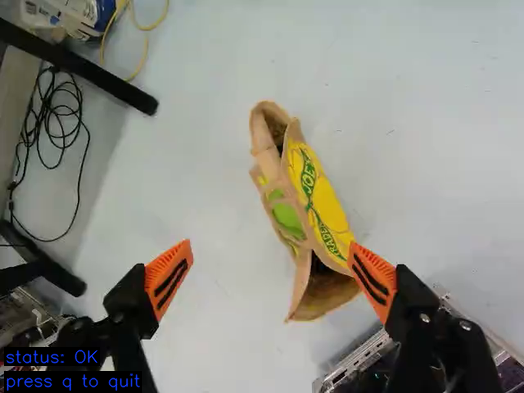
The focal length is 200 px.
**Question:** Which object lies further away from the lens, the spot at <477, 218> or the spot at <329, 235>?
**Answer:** The spot at <477, 218> is further.

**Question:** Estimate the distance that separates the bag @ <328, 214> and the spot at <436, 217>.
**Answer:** It comes to 40.2 cm.

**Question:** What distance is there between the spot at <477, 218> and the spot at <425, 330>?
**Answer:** I get 77.5 cm.

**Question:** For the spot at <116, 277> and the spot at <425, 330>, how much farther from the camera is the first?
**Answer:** Looks like 74.7 cm.

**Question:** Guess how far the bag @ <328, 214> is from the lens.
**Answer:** Looks like 52.0 cm.

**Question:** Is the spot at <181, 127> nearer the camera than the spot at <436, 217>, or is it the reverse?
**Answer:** Should be the spot at <436, 217>.

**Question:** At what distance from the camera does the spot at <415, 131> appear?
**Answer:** Close to 61.3 cm.

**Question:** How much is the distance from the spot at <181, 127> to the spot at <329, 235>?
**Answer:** ~65.2 cm

